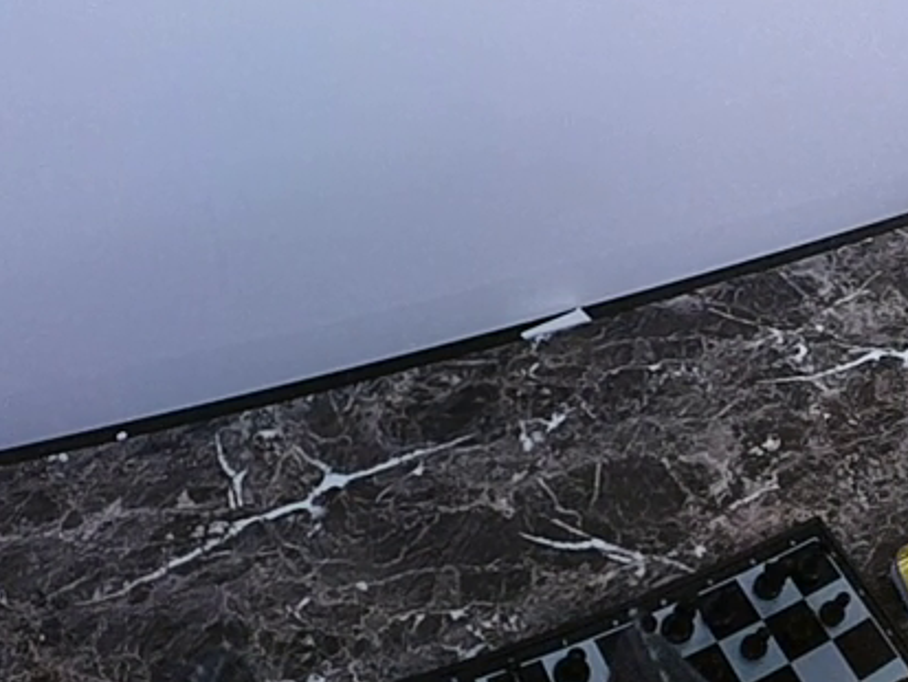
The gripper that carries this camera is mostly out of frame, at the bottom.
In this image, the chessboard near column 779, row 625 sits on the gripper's right.
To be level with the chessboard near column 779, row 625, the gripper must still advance 19.1 cm.
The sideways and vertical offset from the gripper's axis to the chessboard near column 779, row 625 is 20.2 cm to the right and 24.1 cm down.
